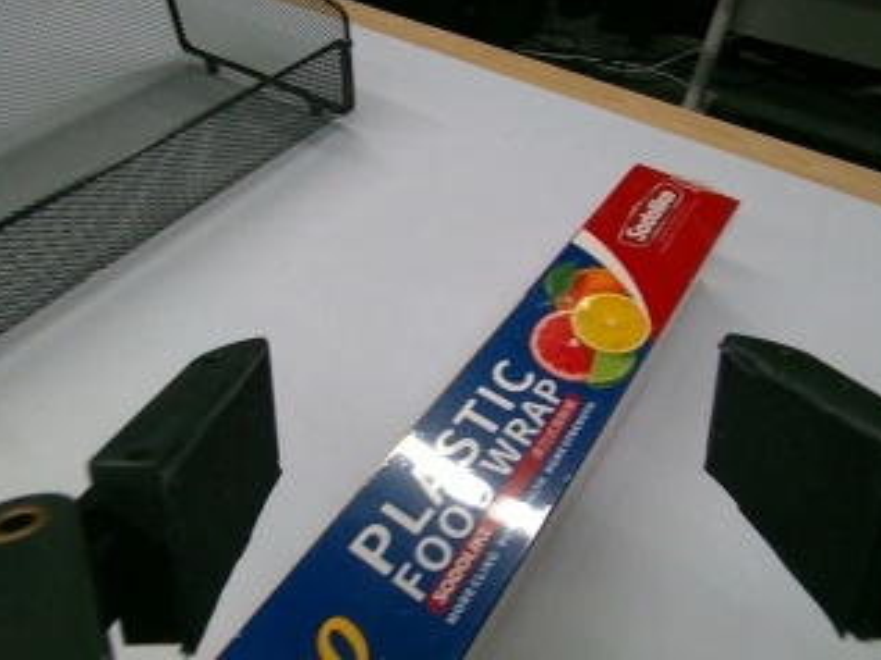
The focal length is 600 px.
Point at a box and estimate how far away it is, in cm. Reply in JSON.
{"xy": [389, 594], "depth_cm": 16.0}
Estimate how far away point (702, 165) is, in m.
0.385
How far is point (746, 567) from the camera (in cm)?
22.4
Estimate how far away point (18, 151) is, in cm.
38.1
